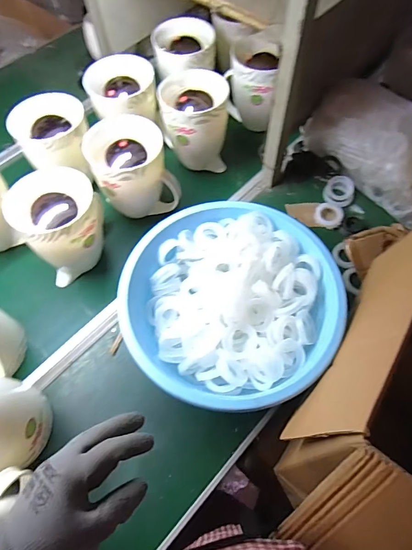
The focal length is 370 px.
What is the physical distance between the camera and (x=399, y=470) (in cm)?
34.1

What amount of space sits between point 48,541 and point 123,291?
1.229 feet

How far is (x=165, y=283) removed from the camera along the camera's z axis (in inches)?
27.34

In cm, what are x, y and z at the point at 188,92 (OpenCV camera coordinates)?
(-3.9, -41.6, 83.2)

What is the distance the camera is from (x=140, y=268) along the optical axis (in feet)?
2.121

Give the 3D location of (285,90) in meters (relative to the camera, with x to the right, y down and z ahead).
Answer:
(0.147, -0.341, 0.674)

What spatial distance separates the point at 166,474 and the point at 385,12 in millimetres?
1092

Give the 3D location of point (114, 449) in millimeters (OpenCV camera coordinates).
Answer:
(-82, 155, 325)

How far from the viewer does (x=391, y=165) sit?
2.624ft

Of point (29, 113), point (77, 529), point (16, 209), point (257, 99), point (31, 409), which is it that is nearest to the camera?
point (77, 529)

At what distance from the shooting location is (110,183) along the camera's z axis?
0.717 metres

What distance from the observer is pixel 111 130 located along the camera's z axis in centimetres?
73.0

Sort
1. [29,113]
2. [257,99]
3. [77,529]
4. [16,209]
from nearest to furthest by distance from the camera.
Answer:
[77,529]
[16,209]
[29,113]
[257,99]

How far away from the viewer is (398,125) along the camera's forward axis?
0.783m

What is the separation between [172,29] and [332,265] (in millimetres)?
698

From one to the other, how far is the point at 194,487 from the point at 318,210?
616mm

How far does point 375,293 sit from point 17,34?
198.7 centimetres

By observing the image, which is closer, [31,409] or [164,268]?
[31,409]

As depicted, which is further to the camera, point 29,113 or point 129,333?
point 29,113

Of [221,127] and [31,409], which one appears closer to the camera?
[31,409]

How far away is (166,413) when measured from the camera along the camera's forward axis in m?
0.645

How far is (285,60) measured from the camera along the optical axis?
2.068 feet

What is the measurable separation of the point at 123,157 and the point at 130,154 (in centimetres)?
1.7
